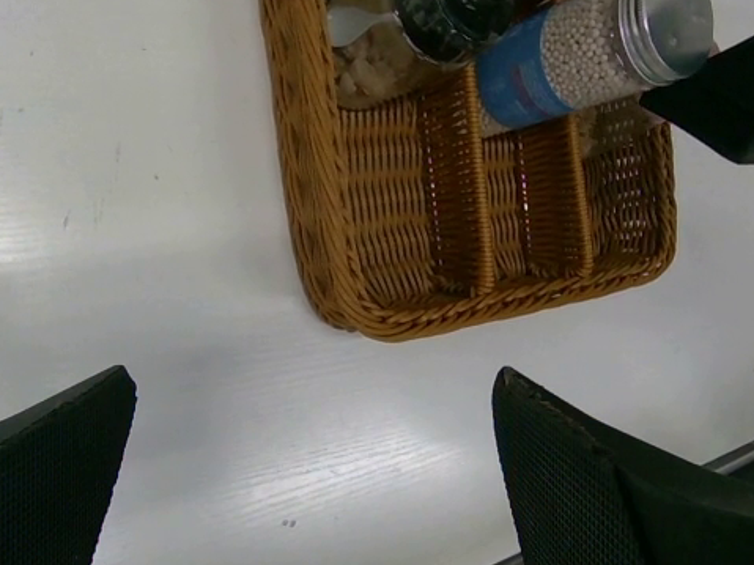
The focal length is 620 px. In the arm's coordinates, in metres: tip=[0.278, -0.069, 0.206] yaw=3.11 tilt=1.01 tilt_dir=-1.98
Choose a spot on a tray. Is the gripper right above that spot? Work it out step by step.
Tray: pixel (458, 208)
Spot straight below the gripper: (131, 344)
Gap right in the picture ≈ 0.185 m
Gap up in the picture ≈ 0.082 m
Picture right, in the arm's axes = (cos(yaw), sin(yaw)) = (cos(3.11), sin(3.11)) = (-1.000, 0.032)
Picture up, in the arm's axes = (-sin(yaw), cos(yaw)) = (-0.032, -1.000)
Move = gap right * picture right + gap up * picture up = 0.185 * (-1.000, 0.032) + 0.082 * (-0.032, -1.000) = (-0.188, -0.076) m
New position = tip + move = (0.278, -0.069) + (-0.188, -0.076) = (0.090, -0.145) m
Length of the move = sqrt((-0.188)^2 + (-0.076)^2) = 0.203 m
Lined up (within 0.02 m)? 0.203 >= 0.02, so no
